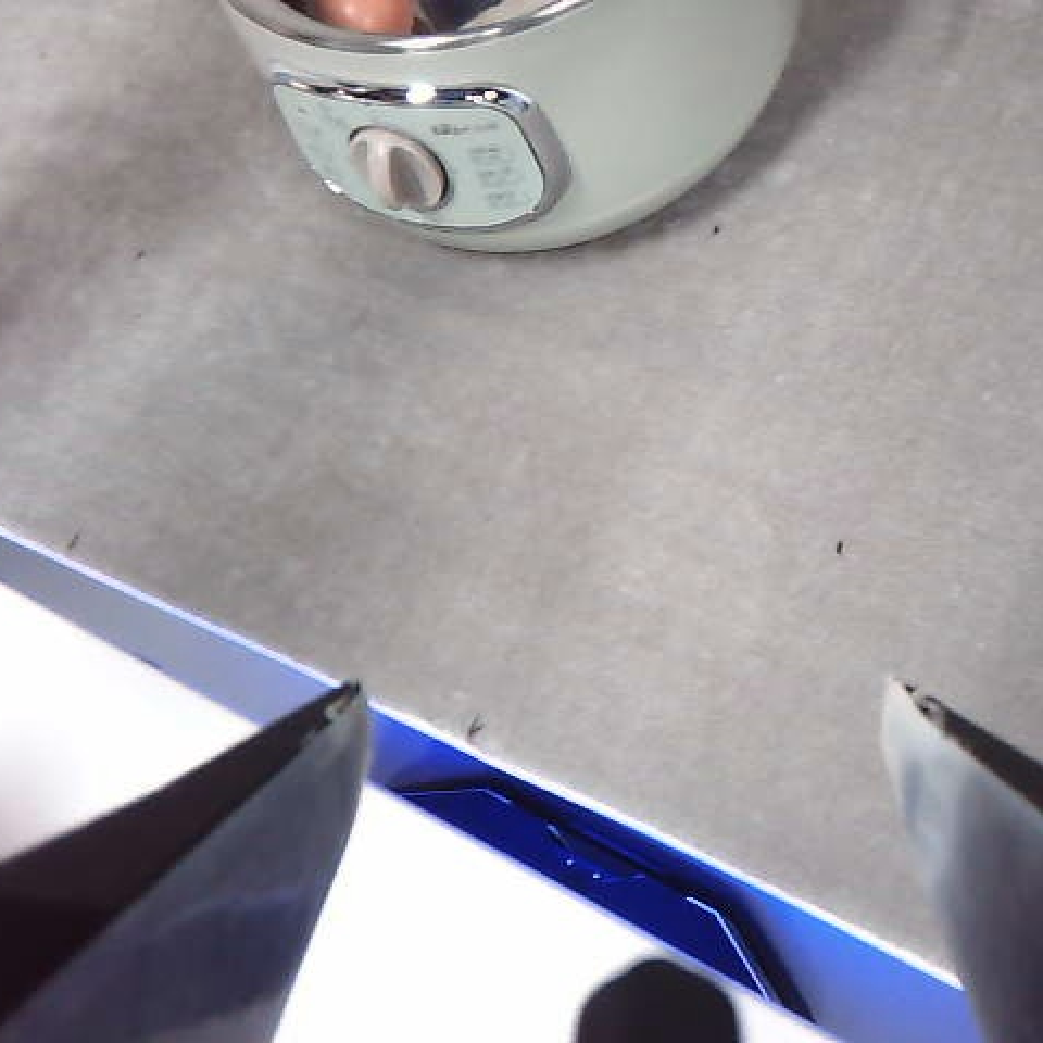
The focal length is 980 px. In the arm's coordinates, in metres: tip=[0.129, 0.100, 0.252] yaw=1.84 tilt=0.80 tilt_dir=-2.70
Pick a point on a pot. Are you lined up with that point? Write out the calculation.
Pot: at (587, 131)
Spot straight below the gripper: (751, 856)
Gap right in the picture ~ -0.048 m
Gap up in the picture ~ 0.257 m
Picture right, in the arm's axes = (cos(yaw), sin(yaw)) = (cos(1.84), sin(1.84)) = (-0.266, 0.964)
Picture up, in the arm's axes = (-sin(yaw), cos(yaw)) = (-0.964, -0.266)
Move = gap right * picture right + gap up * picture up = -0.048 * (-0.266, 0.964) + 0.257 * (-0.964, -0.266) = (-0.235, -0.115) m
Target = tip + move = (0.129, 0.100) + (-0.235, -0.115) = (-0.106, -0.015) m
Length of the move = sqrt((-0.235)**2 + (-0.115)**2) = 0.262 m
Lined up (within 0.02 m)? 0.262 >= 0.02, so no
